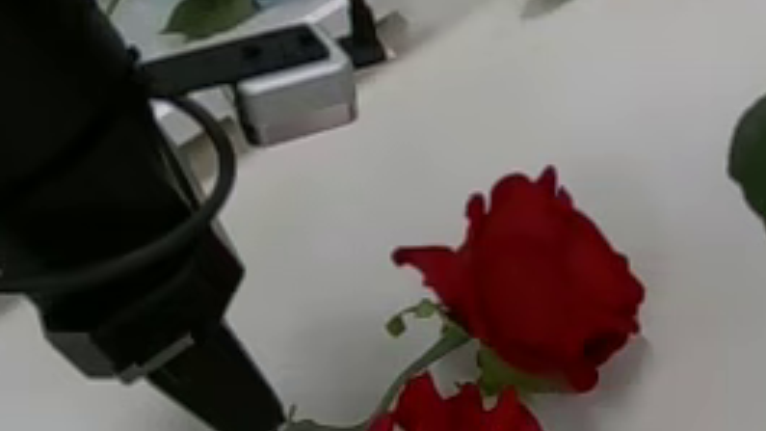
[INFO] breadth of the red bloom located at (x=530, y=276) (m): 0.08
